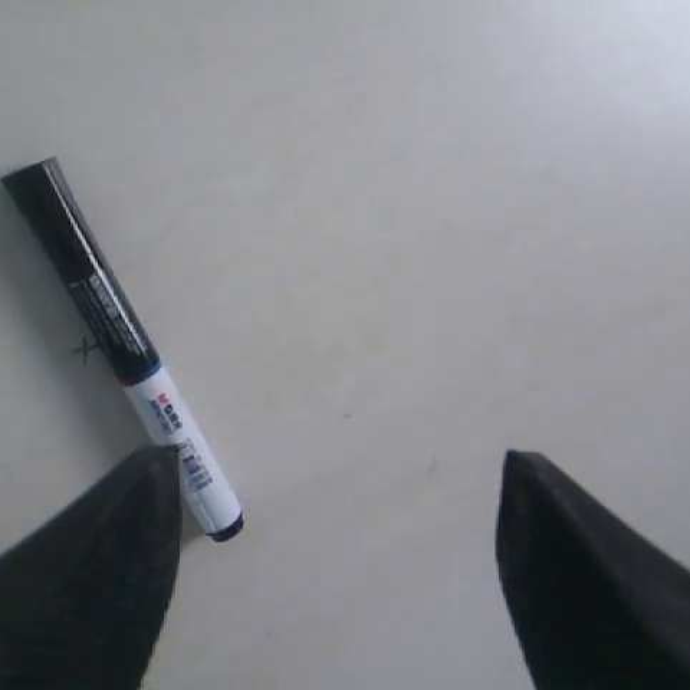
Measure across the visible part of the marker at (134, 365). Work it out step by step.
Actual span ~ 14.5 cm
Edges: (27, 167), (228, 539)
Span in the image = sqrt((228 - 27)**2 + (539 - 167)**2) = 423 px
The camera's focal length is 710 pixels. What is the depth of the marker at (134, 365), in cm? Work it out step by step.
Distance from the camera = focal length * actual span / span in the image = 710 * 14.5 / 423 = 24.3 cm
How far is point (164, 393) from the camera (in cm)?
24.0
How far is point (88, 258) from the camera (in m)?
0.224
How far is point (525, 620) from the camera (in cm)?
10.6
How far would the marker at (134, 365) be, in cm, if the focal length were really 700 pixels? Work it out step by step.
Distance from the camera = focal length * actual span / span in the image = 700 * 14.5 / 423 = 24.0 cm
